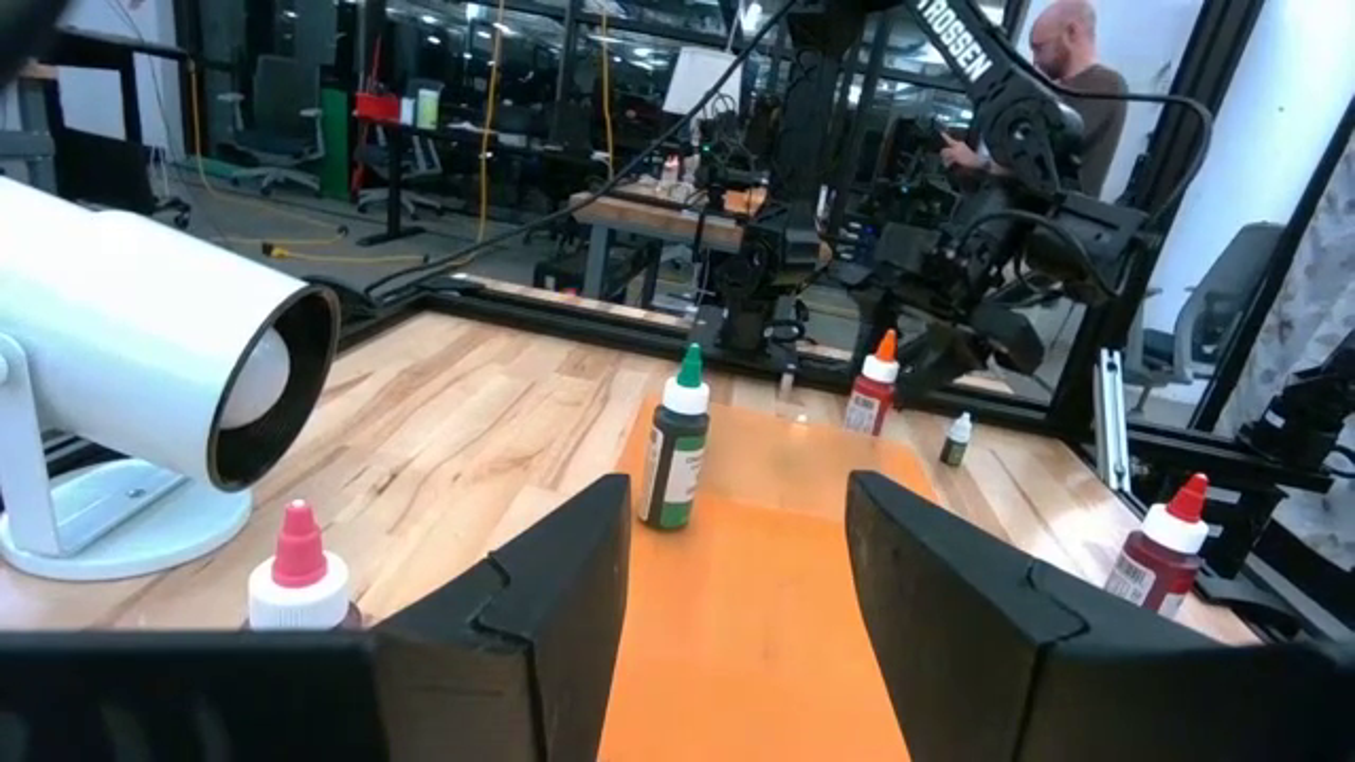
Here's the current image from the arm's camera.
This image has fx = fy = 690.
**Which side of the green bottle at pixel 680,430, left or right from the camera's view, is farther from the pink-topped bottle at pixel 299,581 for a hand to reach in?**
Right.

**If a card slides sideways across the lens and the green bottle at pixel 680,430 is still visible after the pink-topped bottle at pixel 299,581 is hidden, which side did the card come from, left or right?**
Left.

**If y counts upward from the bottom of the image, does max(y of the green bottle at pixel 680,430, y of the pink-topped bottle at pixel 299,581) equal the y of the green bottle at pixel 680,430?**
Yes.

